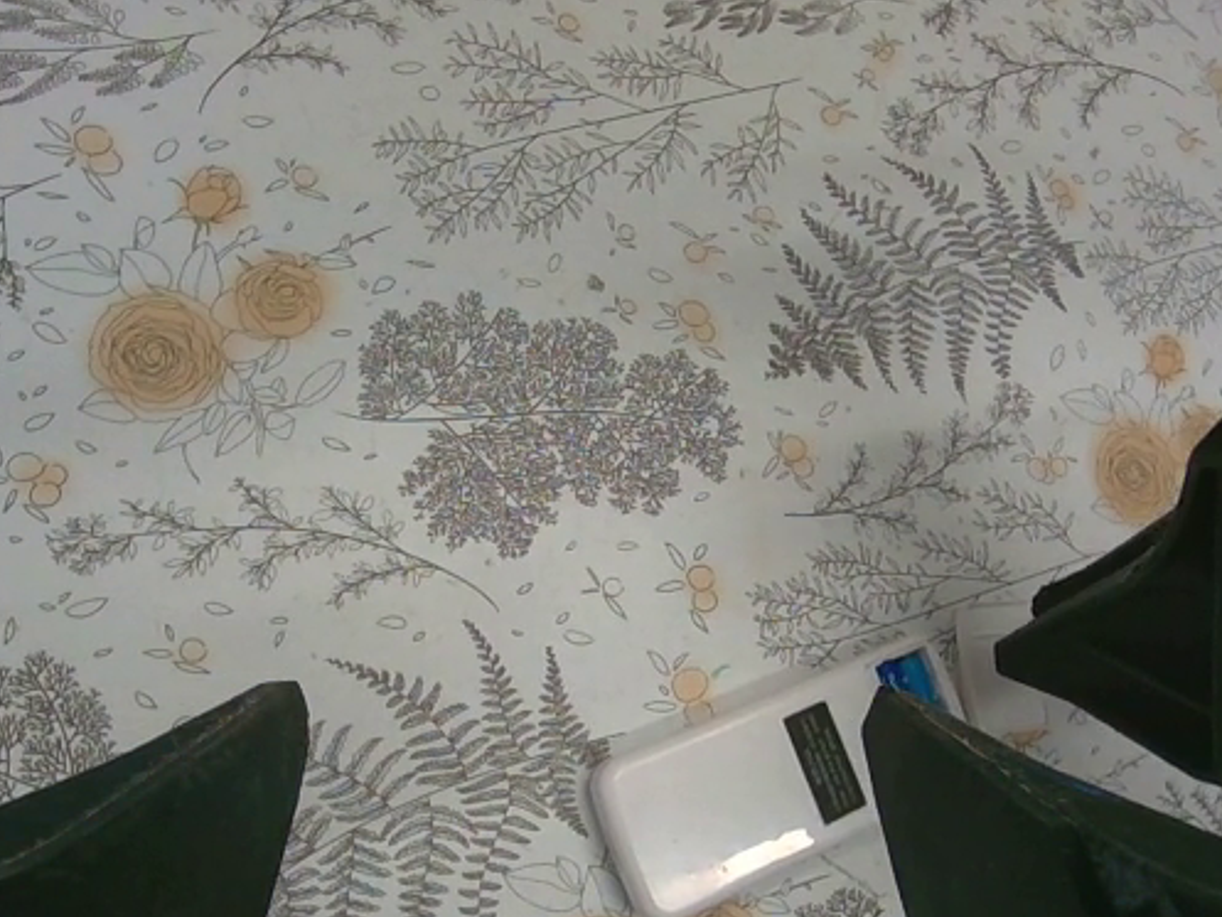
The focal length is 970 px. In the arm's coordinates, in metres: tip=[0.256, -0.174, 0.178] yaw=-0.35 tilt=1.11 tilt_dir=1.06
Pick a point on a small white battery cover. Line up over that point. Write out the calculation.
Small white battery cover: at (726, 805)
Going straight down, the gripper lands at: (440, 751)
Gap right in the picture ≈ 0.087 m
Gap up in the picture ≈ -0.017 m
Picture right, in the arm's axes = (cos(yaw), sin(yaw)) = (cos(-0.35), sin(-0.35)) = (0.939, -0.343)
Picture up, in the arm's axes = (-sin(yaw), cos(yaw)) = (0.343, 0.939)
Move = gap right × picture right + gap up × picture up = 0.087 × (0.939, -0.343) + (-0.017) × (0.343, 0.939) = (0.076, -0.046) m
New position = tip + move = (0.256, -0.174) + (0.076, -0.046) = (0.332, -0.220) m
Length of the move = √(0.076² + (-0.046)²) = 0.089 m
Lined up before moving (within 0.02 m)? 0.089 ≥ 0.02, so no
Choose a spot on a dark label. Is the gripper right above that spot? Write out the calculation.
Dark label: at (815, 733)
Going straight down, the gripper lands at: (440, 751)
Gap right in the picture ≈ 0.118 m
Gap up in the picture ≈ 0.006 m
Picture right, in the arm's axes = (cos(yaw), sin(yaw)) = (cos(-0.35), sin(-0.35)) = (0.939, -0.343)
Picture up, in the arm's axes = (-sin(yaw), cos(yaw)) = (0.343, 0.939)
Move = gap right × picture right + gap up × picture up = 0.118 × (0.939, -0.343) + 0.006 × (0.343, 0.939) = (0.113, -0.035) m
New position = tip + move = (0.256, -0.174) + (0.113, -0.035) = (0.369, -0.209) m
Length of the move = √(0.113² + (-0.035)²) = 0.118 m
Lined up (within 0.02 m)? 0.118 ≥ 0.02, so no
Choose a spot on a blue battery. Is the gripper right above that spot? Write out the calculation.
Blue battery: at (906, 672)
Going straight down, the gripper lands at: (440, 751)
Gap right in the picture ≈ 0.156 m
Gap up in the picture ≈ 0.027 m
Picture right, in the arm's axes = (cos(yaw), sin(yaw)) = (cos(-0.35), sin(-0.35)) = (0.939, -0.343)
Picture up, in the arm's axes = (-sin(yaw), cos(yaw)) = (0.343, 0.939)
Move = gap right × picture right + gap up × picture up = 0.156 × (0.939, -0.343) + 0.027 × (0.343, 0.939) = (0.156, -0.028) m
New position = tip + move = (0.256, -0.174) + (0.156, -0.028) = (0.412, -0.202) m
Length of the move = √(0.156² + (-0.028)²) = 0.158 m
Lined up (within 0.02 m)? 0.158 ≥ 0.02, so no
